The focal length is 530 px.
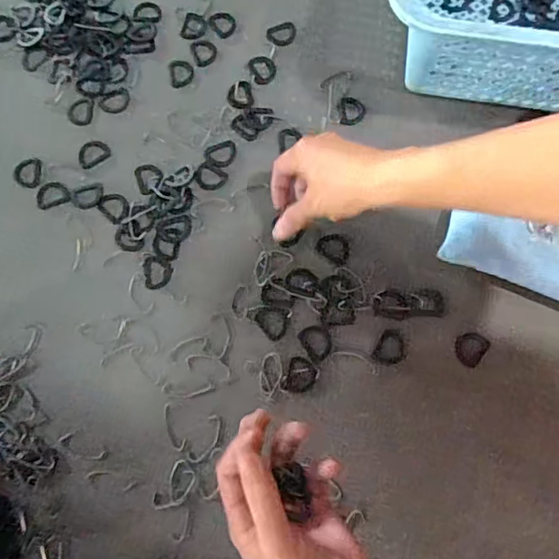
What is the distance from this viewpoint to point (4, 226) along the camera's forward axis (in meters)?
0.476

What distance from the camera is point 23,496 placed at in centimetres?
40.6

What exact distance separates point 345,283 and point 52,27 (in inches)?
15.28

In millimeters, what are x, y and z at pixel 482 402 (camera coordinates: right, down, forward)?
(166, 101, 435)

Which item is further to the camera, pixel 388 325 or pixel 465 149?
pixel 388 325

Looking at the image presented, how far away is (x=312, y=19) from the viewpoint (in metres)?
0.547

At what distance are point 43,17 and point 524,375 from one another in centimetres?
56.3

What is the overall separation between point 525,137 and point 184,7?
39.3 centimetres

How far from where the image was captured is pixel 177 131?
503 mm

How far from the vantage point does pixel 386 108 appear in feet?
1.689

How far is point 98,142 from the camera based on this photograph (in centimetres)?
50.1

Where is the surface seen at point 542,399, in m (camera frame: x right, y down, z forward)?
(0.212, 0.097, 0.429)

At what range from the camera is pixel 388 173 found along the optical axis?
36.2cm

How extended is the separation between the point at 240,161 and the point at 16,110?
0.223 metres

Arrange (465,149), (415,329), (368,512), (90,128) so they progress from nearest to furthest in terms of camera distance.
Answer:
(465,149)
(368,512)
(415,329)
(90,128)

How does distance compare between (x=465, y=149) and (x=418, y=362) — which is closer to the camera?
(x=465, y=149)

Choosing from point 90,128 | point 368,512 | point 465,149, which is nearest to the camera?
point 465,149

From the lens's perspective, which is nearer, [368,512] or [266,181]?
[368,512]

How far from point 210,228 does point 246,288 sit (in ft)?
0.214

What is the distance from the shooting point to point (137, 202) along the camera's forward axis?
478 millimetres

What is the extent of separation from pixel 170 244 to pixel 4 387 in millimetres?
178

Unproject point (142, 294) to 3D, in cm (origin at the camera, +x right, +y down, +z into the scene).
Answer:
(-11.8, 1.3, 45.7)

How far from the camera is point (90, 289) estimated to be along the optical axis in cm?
45.7
